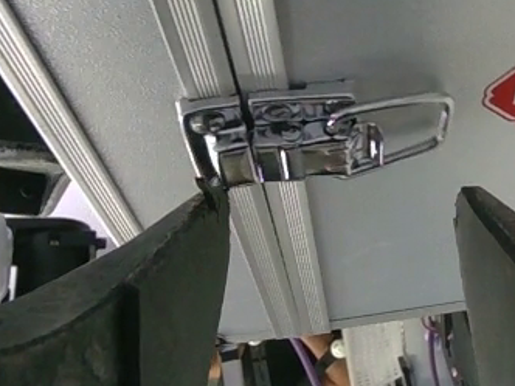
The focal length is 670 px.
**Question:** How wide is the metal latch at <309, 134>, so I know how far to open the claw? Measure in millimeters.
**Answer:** 19 mm

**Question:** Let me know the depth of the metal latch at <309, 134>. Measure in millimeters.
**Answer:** 137 mm

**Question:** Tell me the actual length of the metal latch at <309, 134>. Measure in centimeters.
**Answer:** 5.5 cm

